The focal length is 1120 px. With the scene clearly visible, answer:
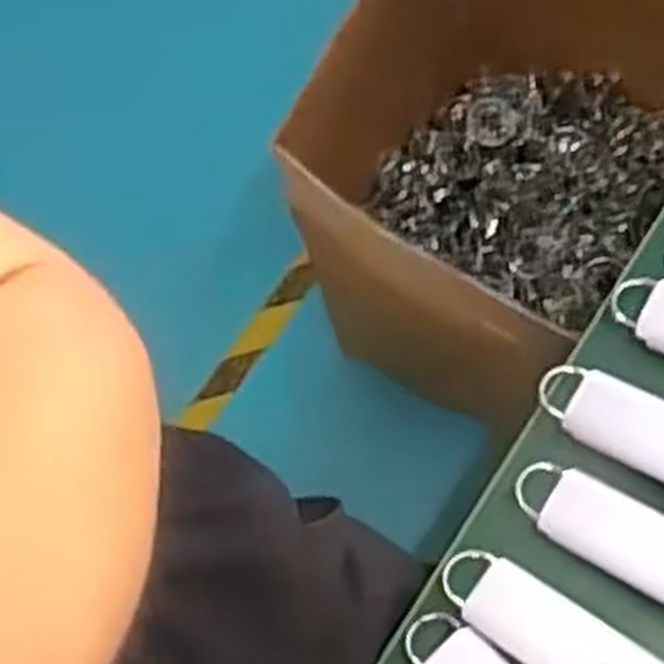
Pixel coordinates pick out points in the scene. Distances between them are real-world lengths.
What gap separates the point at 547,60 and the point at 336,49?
28.1 centimetres

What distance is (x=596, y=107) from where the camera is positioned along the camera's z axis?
1464 mm

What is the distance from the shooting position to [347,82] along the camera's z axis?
1565mm

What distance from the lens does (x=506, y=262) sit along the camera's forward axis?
1.394m

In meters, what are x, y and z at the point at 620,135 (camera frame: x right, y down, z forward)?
(0.371, -0.252, 1.427)

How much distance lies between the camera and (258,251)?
276.7 cm

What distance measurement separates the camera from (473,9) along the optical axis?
4.738ft

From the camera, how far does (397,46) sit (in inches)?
59.71

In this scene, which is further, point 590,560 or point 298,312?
point 298,312

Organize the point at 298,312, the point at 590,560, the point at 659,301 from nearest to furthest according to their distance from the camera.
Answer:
the point at 590,560, the point at 659,301, the point at 298,312

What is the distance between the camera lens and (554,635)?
57.4cm

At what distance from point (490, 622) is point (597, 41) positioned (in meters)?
1.025

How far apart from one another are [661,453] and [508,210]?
850 millimetres

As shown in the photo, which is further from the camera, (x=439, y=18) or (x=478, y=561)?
(x=439, y=18)

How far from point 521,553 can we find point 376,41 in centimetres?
104.0

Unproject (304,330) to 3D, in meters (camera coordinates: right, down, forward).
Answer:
(-0.036, -0.001, 1.580)

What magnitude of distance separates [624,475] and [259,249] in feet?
7.217

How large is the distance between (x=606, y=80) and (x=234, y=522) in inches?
44.85

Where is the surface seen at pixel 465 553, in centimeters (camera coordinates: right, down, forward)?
(7.5, 12.4, 61.5)

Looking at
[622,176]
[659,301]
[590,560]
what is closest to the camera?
[590,560]

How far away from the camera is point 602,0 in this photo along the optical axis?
54.34 inches

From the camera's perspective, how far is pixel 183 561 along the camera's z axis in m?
0.454
